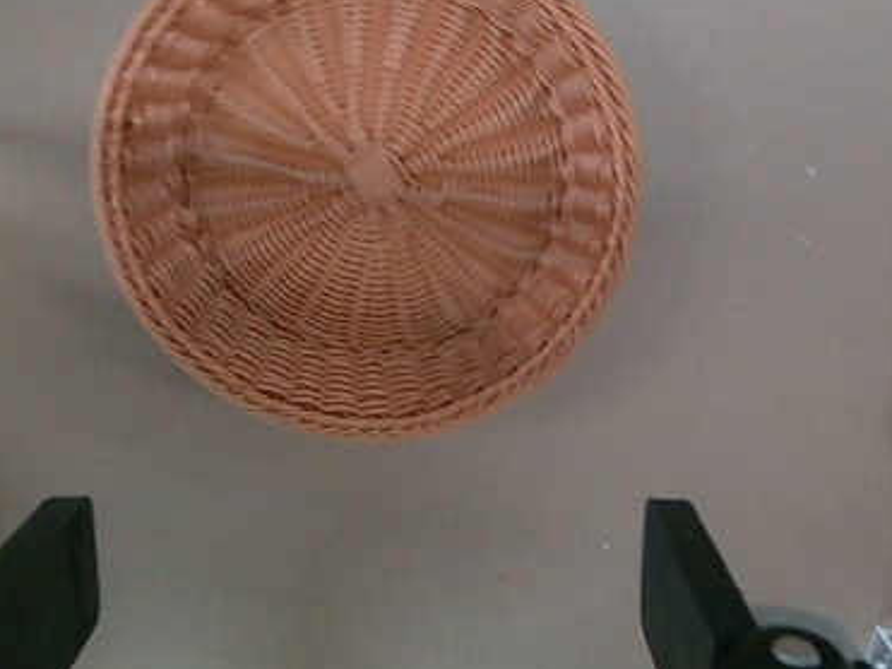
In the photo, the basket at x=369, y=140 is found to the left of the gripper.
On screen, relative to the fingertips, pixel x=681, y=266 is higher.
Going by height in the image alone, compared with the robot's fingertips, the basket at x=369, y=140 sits higher.
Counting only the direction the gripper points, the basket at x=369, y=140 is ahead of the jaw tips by 39 cm.
